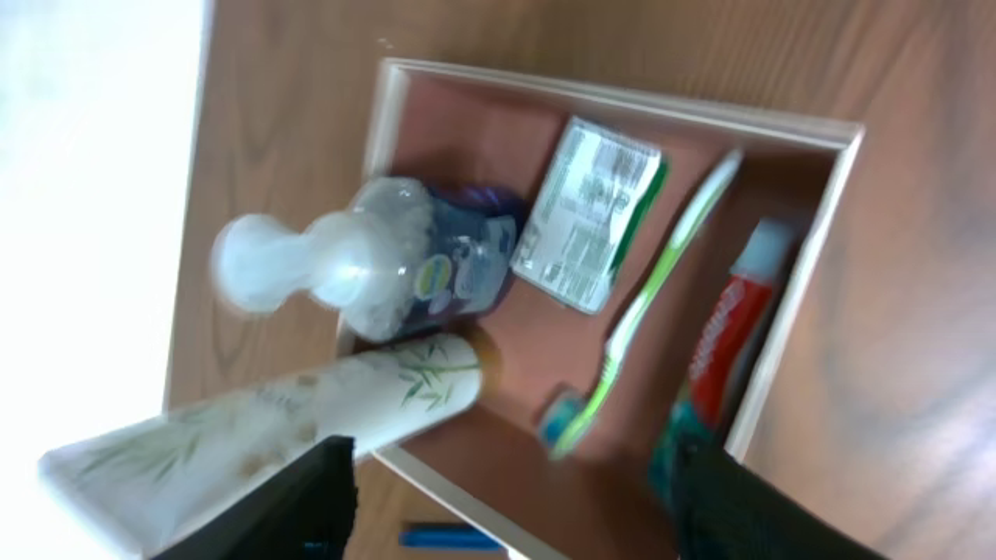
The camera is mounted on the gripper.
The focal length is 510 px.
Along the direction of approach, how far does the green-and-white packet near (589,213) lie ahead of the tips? About 17 cm.
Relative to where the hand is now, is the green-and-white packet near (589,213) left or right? Right.
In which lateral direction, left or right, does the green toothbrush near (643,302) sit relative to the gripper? Right.
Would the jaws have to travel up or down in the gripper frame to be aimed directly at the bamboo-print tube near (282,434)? Down.
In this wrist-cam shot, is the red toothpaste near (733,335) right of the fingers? Yes.
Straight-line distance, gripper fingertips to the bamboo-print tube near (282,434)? About 13 cm.
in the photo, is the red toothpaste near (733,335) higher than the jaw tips Yes.
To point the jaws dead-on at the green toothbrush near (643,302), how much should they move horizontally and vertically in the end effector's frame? Right: 7 cm, down: 5 cm.
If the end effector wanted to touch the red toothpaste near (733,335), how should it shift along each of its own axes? Right: 10 cm, down: 5 cm, forward: 12 cm.
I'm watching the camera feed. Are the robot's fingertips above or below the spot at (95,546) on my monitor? Above.
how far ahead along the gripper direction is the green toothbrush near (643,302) About 16 cm.
